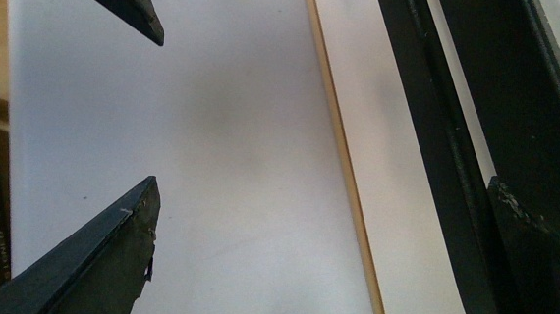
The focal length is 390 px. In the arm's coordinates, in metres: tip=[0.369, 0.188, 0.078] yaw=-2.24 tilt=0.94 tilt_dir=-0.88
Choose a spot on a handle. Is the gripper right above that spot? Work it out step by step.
Handle: at (429, 109)
Spot straight below the gripper: (224, 228)
Error right in the image: about 0.026 m
Error up in the image: about 0.019 m
Image right, in the arm's axes = (cos(yaw), sin(yaw)) = (cos(-2.24), sin(-2.24)) = (-0.620, -0.784)
Image up, in the arm's axes = (-sin(yaw), cos(yaw)) = (0.784, -0.620)
Move = error right * image right + error up * image up = 0.026 * (-0.620, -0.784) + 0.019 * (0.784, -0.620) = (-0.001, -0.032) m
Goal = tip + move = (0.369, 0.188) + (-0.001, -0.032) = (0.368, 0.156) m
Length of the move = sqrt((-0.001)^2 + (-0.032)^2) = 0.032 m
Lined up (within 0.02 m)? 0.032 >= 0.02, so no
